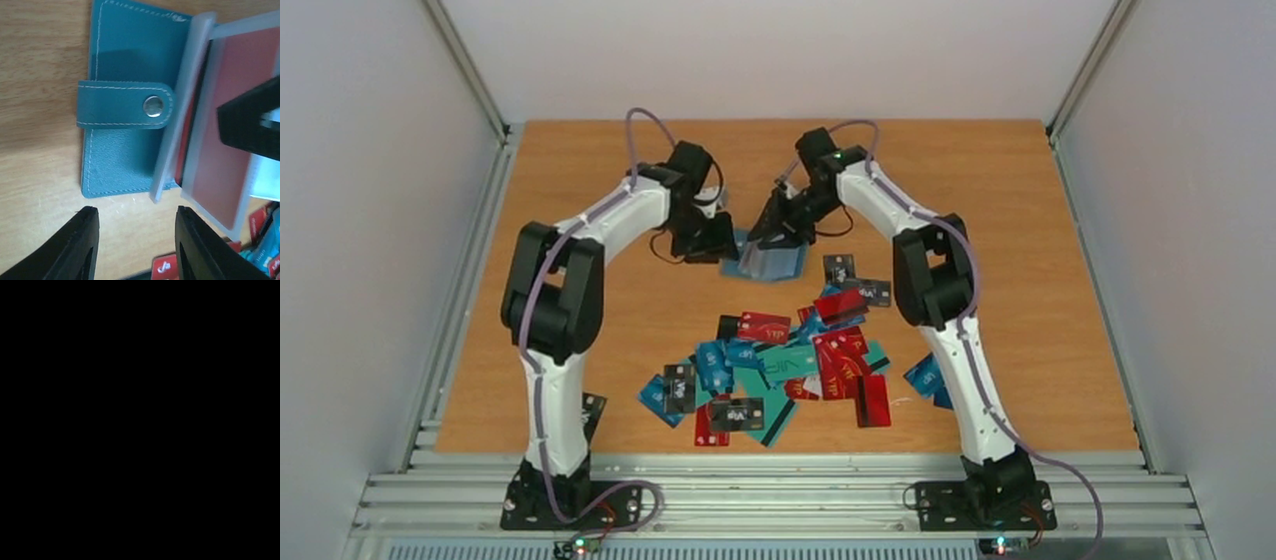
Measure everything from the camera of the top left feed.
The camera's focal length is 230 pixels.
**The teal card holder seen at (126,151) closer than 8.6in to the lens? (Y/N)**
Y.

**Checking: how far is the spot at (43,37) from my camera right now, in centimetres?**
10.1cm.

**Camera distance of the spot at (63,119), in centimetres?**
11.5cm.

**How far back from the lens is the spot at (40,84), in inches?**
4.2in.

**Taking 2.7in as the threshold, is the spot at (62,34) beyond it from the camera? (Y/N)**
Y.

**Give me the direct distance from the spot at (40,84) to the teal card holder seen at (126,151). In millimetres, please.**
56mm.

